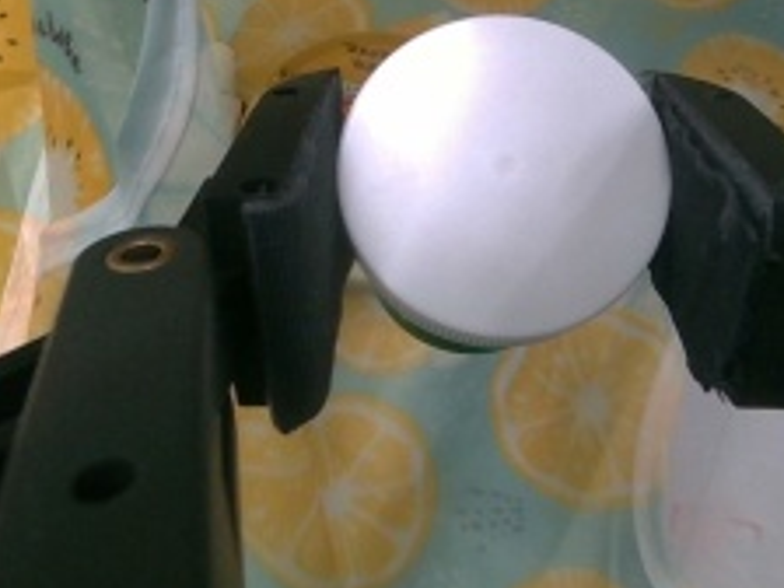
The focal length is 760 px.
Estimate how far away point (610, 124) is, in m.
0.087
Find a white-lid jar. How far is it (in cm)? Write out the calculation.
Location: (502, 180)
Opposite edges: (347, 230), (659, 126)
Size in the image = √((659 - 347)² + (230 - 126)²) = 329 px
Physical size ≈ 3.8 cm
Depth = focal length × physical size / size in the image = 760 × 3.8 / 329 = 8.8 cm
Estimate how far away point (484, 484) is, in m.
0.193
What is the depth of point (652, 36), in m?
0.238
